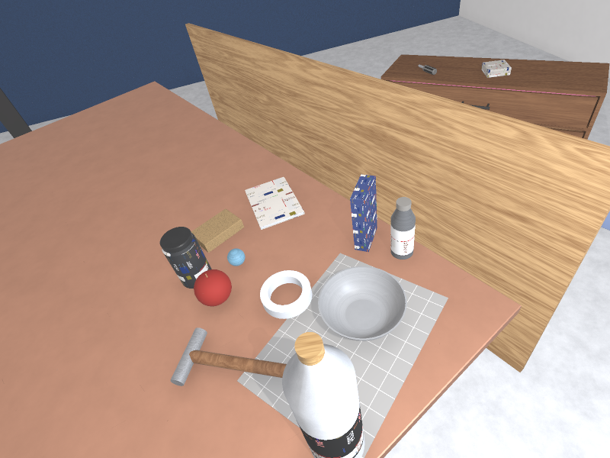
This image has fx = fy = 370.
the depth at the point at [573, 226]? No need to be exact.
84 centimetres.
depth from camera for the ball at pixel [235, 257]
No need to be exact.
88 centimetres.
Tell me the distance between the camera and the hammer at pixel [219, 361]. No need to be exact.
71 centimetres.
If I drew a straight line from the book at pixel [274, 203] to the bowl at pixel [362, 303], how long would it be? No need to be exact.
41 centimetres.
Compare the bowl at pixel [362, 303] with the book at pixel [274, 203]: which one is closer to the camera?
The bowl.
